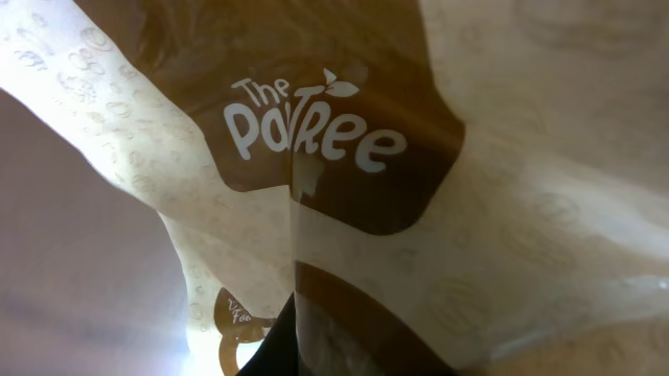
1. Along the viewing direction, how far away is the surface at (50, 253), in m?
0.268 metres
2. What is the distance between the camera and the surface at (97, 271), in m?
0.274 metres
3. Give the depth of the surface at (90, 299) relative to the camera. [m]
0.272 metres
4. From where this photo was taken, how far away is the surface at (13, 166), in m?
0.267 metres
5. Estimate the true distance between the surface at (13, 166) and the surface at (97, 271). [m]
0.106 metres
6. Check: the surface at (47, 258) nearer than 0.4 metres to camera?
yes
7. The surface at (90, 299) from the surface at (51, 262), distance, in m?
0.042 metres
